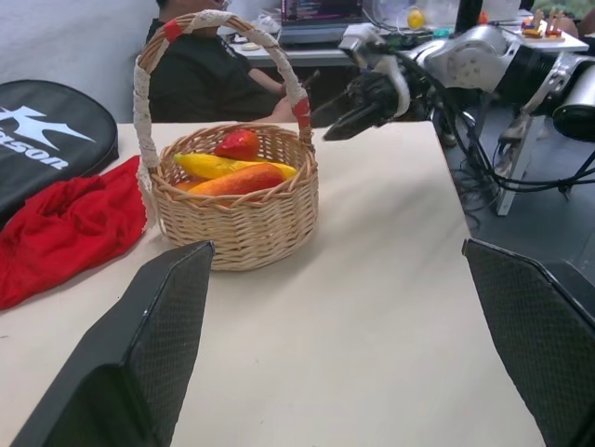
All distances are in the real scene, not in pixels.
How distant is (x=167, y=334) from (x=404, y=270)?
0.37m

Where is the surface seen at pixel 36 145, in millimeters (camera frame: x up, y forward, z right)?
(130, 596, -426)

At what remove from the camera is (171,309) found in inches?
2.79

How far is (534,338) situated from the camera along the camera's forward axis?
0.07 metres

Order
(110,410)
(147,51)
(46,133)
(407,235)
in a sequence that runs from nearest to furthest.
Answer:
(110,410)
(147,51)
(407,235)
(46,133)

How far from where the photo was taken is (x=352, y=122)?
16.01 inches

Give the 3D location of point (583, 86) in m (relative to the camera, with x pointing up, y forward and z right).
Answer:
(0.142, 0.370, 0.294)

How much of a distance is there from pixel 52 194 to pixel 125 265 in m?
0.17

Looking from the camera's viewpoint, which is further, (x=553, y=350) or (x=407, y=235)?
(x=407, y=235)

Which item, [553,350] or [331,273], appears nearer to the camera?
[553,350]

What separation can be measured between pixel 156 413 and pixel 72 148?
2.237 ft

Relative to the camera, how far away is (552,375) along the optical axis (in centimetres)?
6.9

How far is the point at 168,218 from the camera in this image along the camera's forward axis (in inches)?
15.00

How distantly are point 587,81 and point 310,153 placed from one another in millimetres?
291

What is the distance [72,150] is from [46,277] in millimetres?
281

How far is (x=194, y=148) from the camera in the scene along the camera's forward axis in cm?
48.7

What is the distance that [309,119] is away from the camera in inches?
15.14

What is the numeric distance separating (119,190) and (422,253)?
42.8 cm

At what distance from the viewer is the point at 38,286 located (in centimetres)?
42.9

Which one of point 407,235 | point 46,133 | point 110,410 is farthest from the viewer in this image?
point 46,133

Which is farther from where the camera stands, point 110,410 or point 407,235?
point 407,235

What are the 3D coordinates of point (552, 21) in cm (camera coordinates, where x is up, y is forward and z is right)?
(62.1, 110.4, 78.2)

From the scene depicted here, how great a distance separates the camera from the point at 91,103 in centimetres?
70.9
